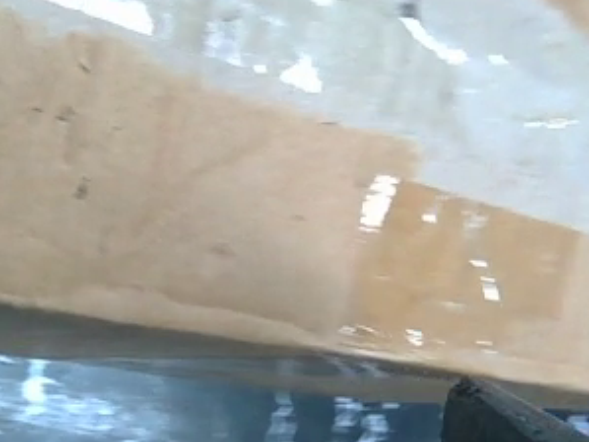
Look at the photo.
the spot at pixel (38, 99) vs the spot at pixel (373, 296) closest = spot at pixel (38, 99)
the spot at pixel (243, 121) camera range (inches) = 6.3
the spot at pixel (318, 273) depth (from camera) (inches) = 6.6
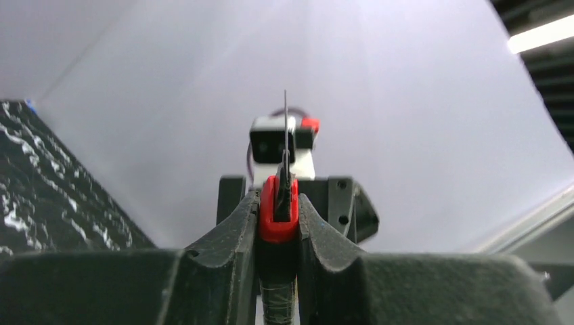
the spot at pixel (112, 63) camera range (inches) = 28.7
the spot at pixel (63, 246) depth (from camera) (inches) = 21.7
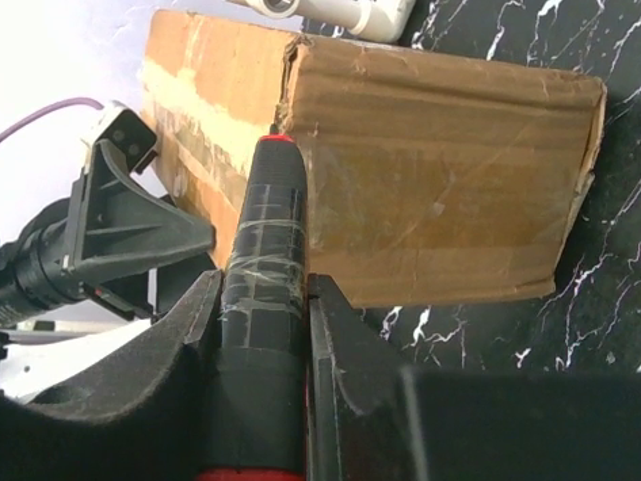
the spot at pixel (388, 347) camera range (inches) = 3.7
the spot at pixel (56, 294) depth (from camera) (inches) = 14.8
